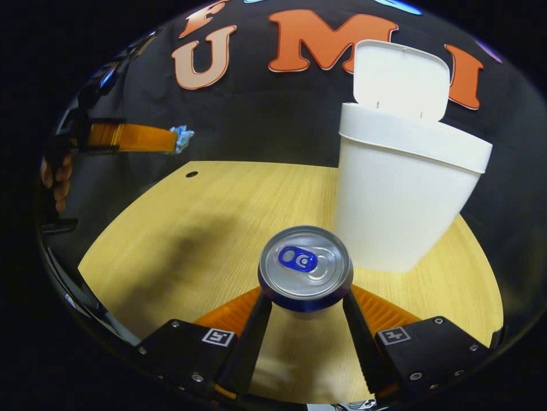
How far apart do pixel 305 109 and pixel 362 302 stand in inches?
21.27

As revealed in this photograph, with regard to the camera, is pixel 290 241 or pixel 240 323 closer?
pixel 240 323

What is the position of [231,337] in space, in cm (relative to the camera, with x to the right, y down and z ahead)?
(-2.5, 7.4, 6.8)

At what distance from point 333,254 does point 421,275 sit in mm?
212

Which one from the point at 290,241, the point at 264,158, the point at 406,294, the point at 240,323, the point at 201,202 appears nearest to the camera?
the point at 240,323

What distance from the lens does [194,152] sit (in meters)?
0.596

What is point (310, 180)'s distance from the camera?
44.0 cm

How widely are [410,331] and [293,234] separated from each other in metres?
0.102

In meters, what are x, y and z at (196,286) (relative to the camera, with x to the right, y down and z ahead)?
(-0.108, 0.120, 0.208)

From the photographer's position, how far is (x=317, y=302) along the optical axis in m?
0.097

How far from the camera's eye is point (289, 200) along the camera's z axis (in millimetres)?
371

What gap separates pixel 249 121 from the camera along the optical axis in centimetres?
53.2

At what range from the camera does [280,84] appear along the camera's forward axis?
0.429 m

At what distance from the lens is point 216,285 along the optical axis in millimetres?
209

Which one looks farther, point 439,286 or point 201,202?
point 201,202

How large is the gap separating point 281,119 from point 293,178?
235 millimetres

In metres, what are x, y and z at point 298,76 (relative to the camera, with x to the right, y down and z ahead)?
(0.048, -0.414, 0.390)

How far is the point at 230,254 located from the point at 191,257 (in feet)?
0.216

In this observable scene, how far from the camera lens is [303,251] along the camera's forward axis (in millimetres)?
114

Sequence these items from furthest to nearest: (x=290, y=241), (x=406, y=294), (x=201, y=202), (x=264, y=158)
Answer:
(x=264, y=158), (x=201, y=202), (x=406, y=294), (x=290, y=241)

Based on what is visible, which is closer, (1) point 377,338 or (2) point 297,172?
(1) point 377,338

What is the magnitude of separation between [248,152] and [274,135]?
0.368ft

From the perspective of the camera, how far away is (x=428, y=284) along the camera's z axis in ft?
0.559
